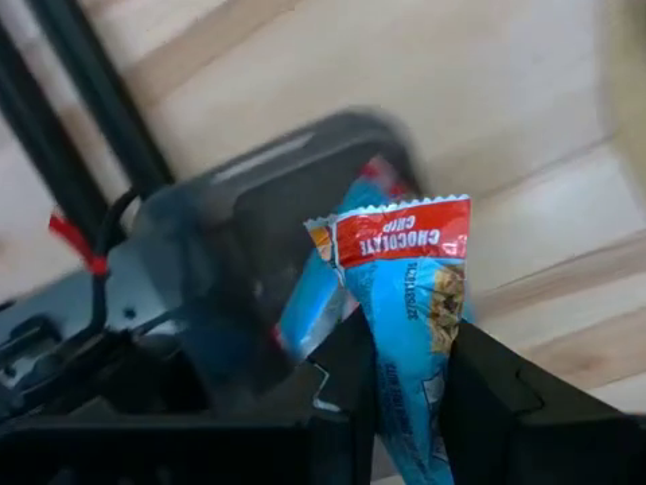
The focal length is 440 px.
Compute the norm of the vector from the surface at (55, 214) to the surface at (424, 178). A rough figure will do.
23 cm.

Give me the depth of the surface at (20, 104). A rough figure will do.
28 cm.

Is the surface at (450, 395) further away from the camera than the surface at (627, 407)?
No.

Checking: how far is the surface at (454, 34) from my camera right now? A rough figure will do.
23 cm.

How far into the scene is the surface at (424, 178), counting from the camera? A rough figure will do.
25 cm.

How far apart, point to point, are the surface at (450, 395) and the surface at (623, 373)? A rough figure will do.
24 cm.

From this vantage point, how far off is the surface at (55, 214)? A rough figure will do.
29 cm.

